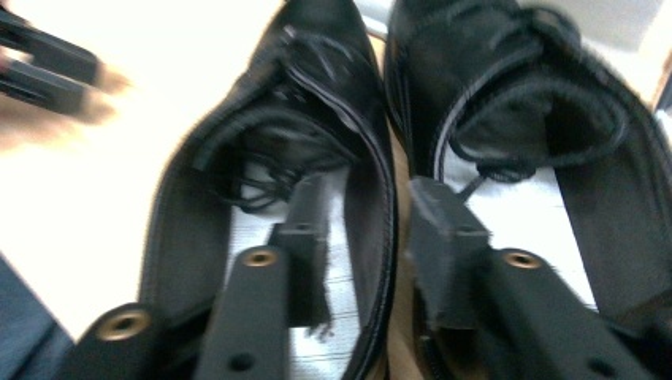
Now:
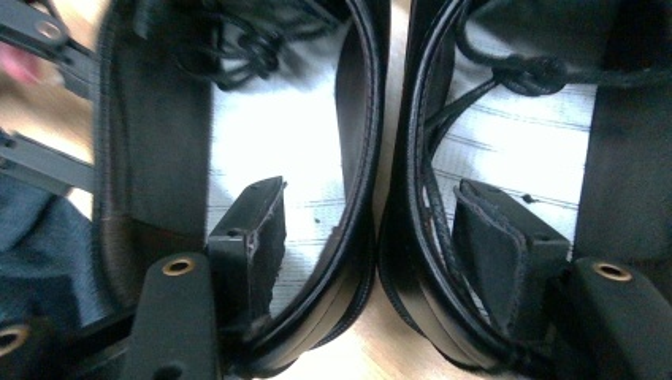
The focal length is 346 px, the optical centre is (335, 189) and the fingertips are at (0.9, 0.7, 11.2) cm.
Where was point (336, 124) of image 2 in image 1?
[346, 241]
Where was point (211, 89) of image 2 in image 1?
[232, 213]
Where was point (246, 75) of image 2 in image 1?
[270, 200]
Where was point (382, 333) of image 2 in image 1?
out of view
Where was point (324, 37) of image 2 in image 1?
[338, 170]
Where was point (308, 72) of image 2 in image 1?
[320, 197]
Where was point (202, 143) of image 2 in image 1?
[221, 259]
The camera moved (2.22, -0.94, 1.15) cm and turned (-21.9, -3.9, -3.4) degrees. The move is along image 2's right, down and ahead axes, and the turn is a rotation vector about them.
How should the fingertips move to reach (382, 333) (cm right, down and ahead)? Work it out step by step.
Match in image 1: out of view, so can't triangulate
Estimated depth: about 16.1 cm
Right of the camera = (x - centre x) * depth / focal length = (382 - 335) * 16.1 / 346 = 2.2 cm
Down from the camera = (y - centre y) * depth / focal length = (333 - 189) * 16.1 / 346 = 6.7 cm
From the fingertips = (right, down, depth) - fingertips = (2.2, 6.7, 16.1) - (0.9, 0.7, 11.2) = (1.3, 6.0, 4.9) cm
Would closing now pinch that exact spot? no
